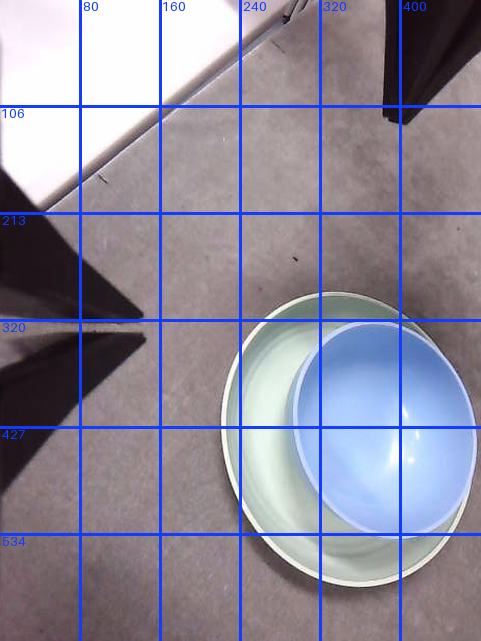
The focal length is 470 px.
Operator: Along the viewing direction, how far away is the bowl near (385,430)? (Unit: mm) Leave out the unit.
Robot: 353
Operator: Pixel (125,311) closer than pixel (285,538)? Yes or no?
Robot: yes
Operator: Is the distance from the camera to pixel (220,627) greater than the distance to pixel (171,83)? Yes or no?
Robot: no
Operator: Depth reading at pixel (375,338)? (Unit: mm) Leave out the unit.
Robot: 330
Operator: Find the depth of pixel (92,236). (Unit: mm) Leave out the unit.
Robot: 331
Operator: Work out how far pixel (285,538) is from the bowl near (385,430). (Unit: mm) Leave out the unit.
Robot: 110
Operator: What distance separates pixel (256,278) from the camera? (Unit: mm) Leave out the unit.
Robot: 366
